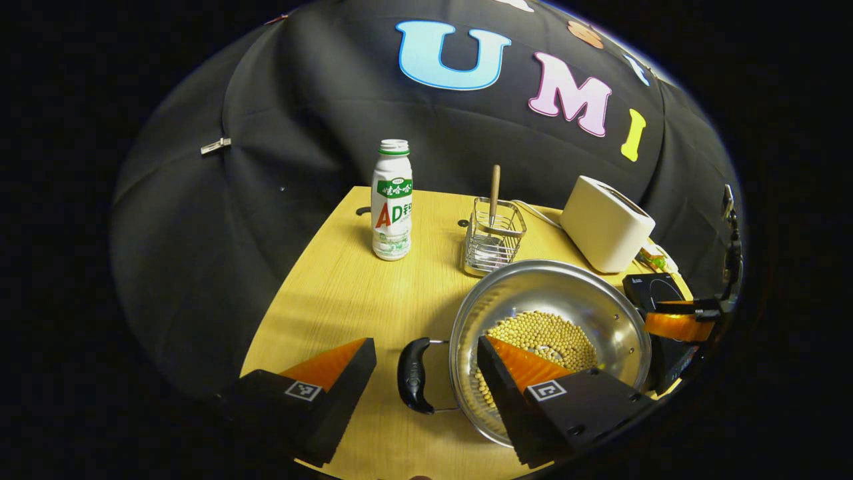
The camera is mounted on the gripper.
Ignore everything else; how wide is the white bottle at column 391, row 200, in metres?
Just about 0.053 metres.
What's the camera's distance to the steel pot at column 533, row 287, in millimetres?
Close to 264 millimetres.
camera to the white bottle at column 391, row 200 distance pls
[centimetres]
The camera is 26.4 centimetres from the white bottle at column 391, row 200.
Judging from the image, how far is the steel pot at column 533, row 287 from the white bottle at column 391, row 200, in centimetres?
Roughly 22.7 centimetres.
